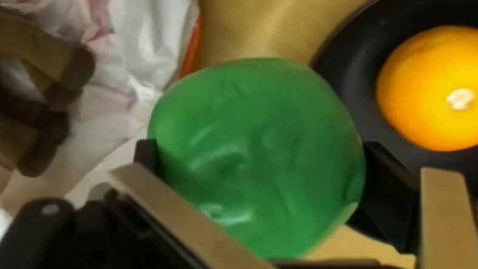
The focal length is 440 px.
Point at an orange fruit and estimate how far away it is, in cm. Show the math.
Position in the image: (450, 83)
Edge pixels: (449, 26), (449, 151)
Apparent size = 151 - 26 = 125 px
Physical size ~ 7.4 cm
Distance = focal length * physical size / apparent size = 440 * 7.4 / 125 = 26.0 cm
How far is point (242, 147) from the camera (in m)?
0.137
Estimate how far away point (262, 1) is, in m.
0.309
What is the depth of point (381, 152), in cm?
15.0
